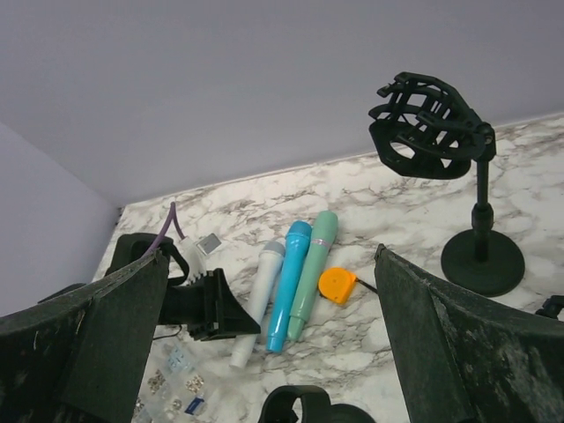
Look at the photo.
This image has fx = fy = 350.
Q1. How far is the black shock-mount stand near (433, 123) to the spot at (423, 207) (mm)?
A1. Approximately 372 millimetres

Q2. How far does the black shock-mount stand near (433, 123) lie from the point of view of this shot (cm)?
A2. Approximately 27.0 centimetres

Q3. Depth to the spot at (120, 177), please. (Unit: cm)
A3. Approximately 91.2 centimetres

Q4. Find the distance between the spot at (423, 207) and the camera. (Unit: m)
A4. Approximately 0.613 metres

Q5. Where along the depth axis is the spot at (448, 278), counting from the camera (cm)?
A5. Approximately 51.9 centimetres

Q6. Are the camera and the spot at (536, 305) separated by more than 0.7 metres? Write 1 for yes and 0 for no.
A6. 0

